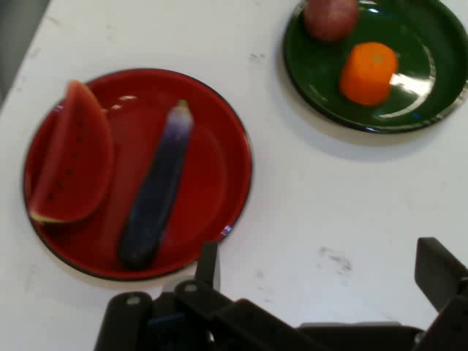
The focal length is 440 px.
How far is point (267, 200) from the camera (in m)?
0.485
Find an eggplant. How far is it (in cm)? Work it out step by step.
Position in the image: (155, 194)
Opposite edges: (128, 268), (189, 111)
Apparent size = √((189 − 128)² + (268 − 111)²) = 168 px
True size ≈ 18.2 cm
Distance from the camera = focal length × true size / apparent size = 440 × 18.2 / 168 = 47.7 cm
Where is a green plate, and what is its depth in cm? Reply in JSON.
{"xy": [431, 110], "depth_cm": 50.5}
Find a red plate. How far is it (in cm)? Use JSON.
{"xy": [219, 139], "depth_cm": 50.5}
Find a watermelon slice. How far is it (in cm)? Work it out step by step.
Position in the image: (69, 158)
Opposite edges: (60, 223), (96, 99)
Apparent size = √((96 − 60)² + (223 − 99)²) = 129 px
True size ≈ 13.8 cm
Distance from the camera = focal length × true size / apparent size = 440 × 13.8 / 129 = 47.1 cm
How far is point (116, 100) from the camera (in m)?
0.520
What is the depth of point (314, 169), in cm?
49.8
